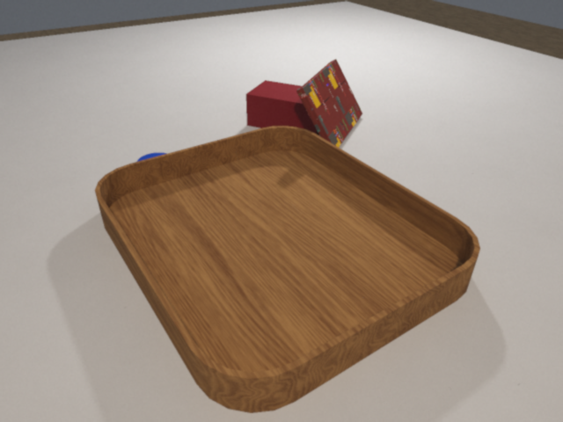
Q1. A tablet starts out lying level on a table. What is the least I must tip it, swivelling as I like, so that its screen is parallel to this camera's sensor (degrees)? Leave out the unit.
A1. 55

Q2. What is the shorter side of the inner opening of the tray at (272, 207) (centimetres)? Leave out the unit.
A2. 22.7

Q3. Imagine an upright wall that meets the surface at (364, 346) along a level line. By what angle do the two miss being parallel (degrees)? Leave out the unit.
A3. 0

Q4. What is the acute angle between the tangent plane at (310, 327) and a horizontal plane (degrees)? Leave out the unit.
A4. 0

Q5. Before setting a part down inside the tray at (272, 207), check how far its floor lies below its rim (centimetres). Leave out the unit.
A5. 2.9

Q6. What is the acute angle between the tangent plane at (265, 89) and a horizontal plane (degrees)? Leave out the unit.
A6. 0

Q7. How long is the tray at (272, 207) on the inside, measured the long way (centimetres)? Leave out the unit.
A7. 26.8

